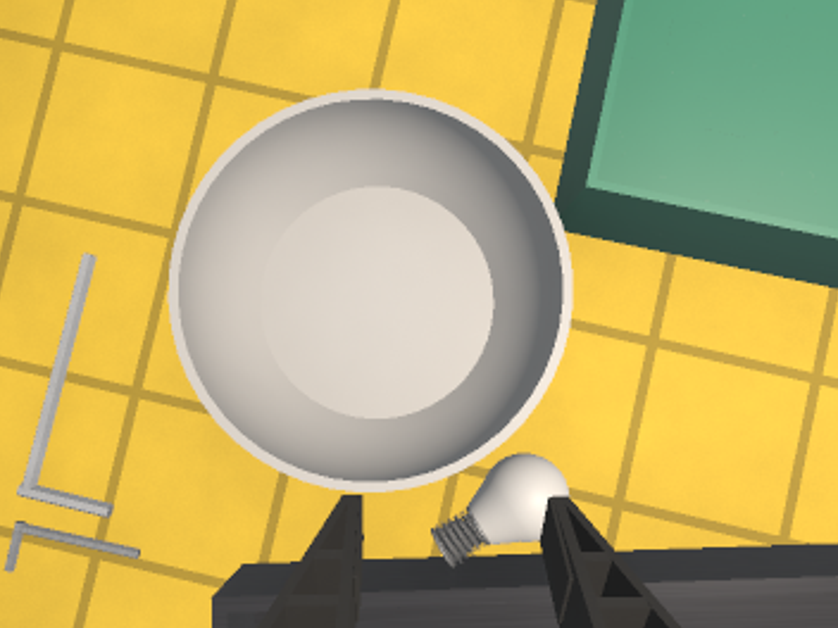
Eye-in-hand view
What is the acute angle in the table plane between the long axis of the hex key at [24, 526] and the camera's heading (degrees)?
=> 81 degrees
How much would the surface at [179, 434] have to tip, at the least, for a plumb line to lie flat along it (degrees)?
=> 90 degrees
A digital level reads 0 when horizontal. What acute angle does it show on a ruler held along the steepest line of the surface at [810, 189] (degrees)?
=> 0 degrees
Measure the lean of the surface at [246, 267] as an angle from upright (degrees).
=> 38 degrees
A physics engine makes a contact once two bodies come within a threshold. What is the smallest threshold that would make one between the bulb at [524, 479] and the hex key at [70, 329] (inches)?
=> 4.1 in
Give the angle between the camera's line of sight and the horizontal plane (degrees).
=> 84 degrees
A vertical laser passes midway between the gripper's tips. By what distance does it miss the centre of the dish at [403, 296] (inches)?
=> 2.3 in
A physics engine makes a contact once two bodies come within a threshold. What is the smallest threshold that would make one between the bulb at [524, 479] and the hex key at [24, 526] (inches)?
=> 3.8 in
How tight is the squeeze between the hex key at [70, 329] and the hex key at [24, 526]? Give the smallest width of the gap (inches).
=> 0.3 in
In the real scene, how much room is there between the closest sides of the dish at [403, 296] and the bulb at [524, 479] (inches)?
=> 0.5 in
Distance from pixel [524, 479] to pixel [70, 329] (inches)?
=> 6.1 in
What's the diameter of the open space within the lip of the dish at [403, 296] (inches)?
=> 4.2 in
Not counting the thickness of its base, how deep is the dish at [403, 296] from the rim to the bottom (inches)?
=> 1.3 in
